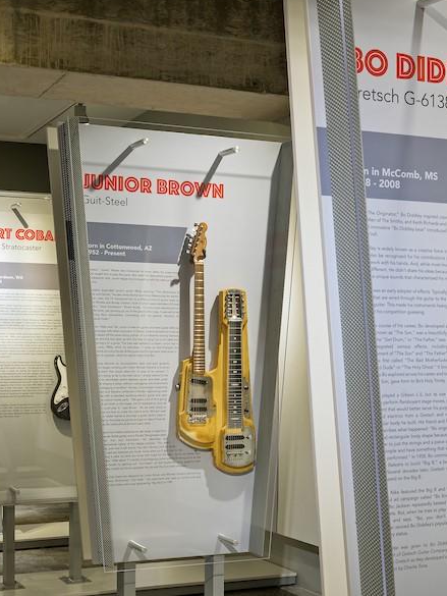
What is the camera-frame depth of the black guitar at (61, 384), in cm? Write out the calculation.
Opposite edges: (57, 354), (61, 419)
Real span across the line of sight ≈ 38.5 cm
Span in pixels = √((61 - 57)² + (419 - 354)²) = 65 px
Focal length ≈ 990 px
Depth = focal length · real span / span in pixels = 990 · 38.5 / 65 = 586.4 cm
